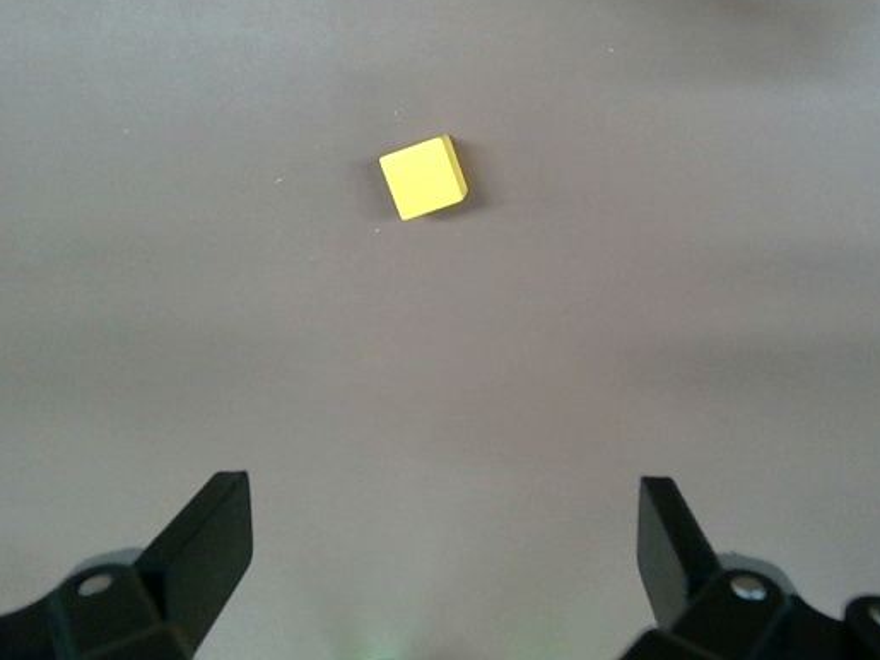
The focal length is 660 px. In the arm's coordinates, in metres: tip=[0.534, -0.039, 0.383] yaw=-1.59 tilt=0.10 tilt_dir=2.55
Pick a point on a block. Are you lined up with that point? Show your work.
Block: at (424, 178)
Going straight down, the gripper lands at: (502, 232)
Error right in the picture ≈ -0.055 m
Error up in the picture ≈ 0.048 m
Picture right, in the arm's axes = (cos(yaw), sin(yaw)) = (cos(-1.59), sin(-1.59)) = (-0.019, -1.000)
Picture up, in the arm's axes = (-sin(yaw), cos(yaw)) = (1.000, -0.019)
Move = error right × picture right + error up × picture up = -0.055 × (-0.019, -1.000) + 0.048 × (1.000, -0.019) = (0.049, 0.054) m
New position = tip + move = (0.534, -0.039) + (0.049, 0.054) = (0.583, 0.015) m
Distance to move = √(0.049² + 0.054²) = 0.073 m
Lined up (within 0.02 m)? 0.073 ≥ 0.02, so no
